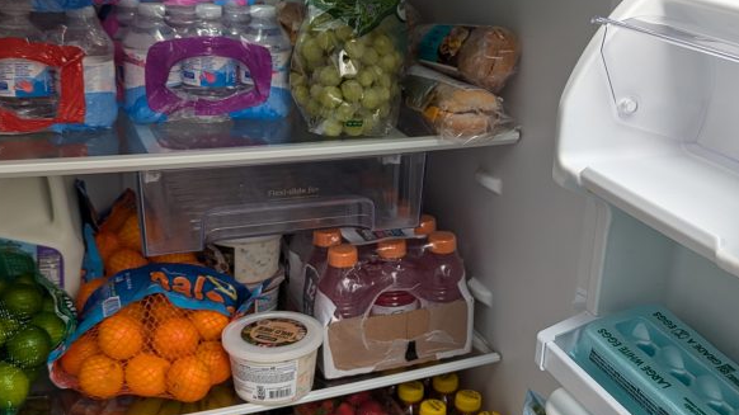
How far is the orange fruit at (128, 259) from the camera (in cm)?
143.3
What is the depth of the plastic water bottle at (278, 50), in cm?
131.1
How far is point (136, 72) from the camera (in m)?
1.254
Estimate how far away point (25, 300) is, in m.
1.262
